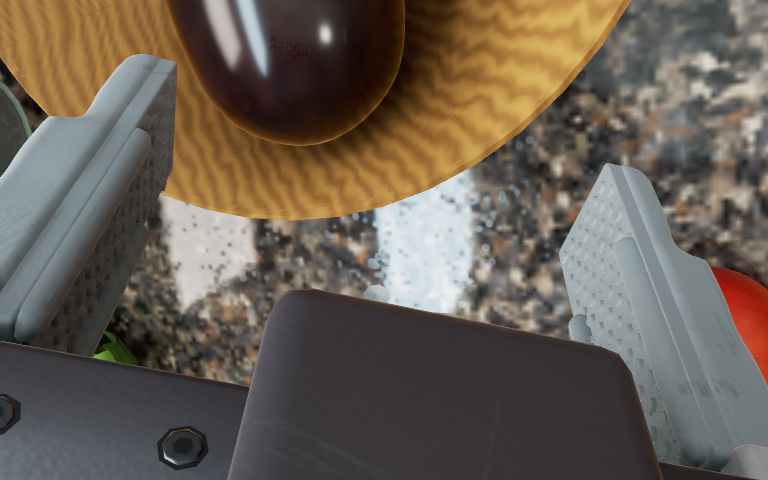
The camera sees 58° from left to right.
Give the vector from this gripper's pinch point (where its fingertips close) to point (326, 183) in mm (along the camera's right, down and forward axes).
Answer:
(-21, -3, 93)

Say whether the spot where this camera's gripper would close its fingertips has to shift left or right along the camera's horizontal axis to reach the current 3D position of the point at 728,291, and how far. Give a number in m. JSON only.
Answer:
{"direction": "right", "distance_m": 0.123}

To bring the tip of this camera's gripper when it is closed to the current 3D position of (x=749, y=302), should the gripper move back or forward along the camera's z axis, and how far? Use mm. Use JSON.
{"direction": "forward", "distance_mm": 87}

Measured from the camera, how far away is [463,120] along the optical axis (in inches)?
9.23

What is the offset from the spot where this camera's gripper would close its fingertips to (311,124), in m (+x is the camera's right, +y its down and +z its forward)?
(-0.024, -0.021, 0.071)

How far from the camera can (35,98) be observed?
0.266 m

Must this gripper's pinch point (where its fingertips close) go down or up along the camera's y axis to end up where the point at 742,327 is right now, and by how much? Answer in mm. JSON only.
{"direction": "down", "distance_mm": 48}

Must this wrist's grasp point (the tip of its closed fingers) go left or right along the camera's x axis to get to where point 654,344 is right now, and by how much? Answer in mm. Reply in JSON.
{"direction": "right", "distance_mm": 44}

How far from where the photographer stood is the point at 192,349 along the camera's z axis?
37.0 centimetres

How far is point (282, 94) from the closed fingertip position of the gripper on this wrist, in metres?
0.072

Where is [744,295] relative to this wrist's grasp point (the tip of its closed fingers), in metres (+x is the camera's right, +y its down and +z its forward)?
(0.128, 0.037, 0.089)

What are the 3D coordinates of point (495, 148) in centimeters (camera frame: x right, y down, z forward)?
(3.6, -2.9, 22.2)

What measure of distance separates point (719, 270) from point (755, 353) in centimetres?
3.5

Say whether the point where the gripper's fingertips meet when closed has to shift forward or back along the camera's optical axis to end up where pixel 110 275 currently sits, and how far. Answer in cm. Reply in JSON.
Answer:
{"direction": "back", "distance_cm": 3.4}

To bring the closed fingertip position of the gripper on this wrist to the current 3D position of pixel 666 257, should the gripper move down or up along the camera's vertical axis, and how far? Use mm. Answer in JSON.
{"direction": "down", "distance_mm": 20}

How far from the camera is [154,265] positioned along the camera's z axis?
0.363 metres

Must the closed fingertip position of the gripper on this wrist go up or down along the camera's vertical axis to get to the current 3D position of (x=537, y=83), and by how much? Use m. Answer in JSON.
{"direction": "up", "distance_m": 0.032}

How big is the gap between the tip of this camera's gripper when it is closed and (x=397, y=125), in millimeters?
98

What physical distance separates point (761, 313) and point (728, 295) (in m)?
0.012

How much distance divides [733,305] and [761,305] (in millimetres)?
10
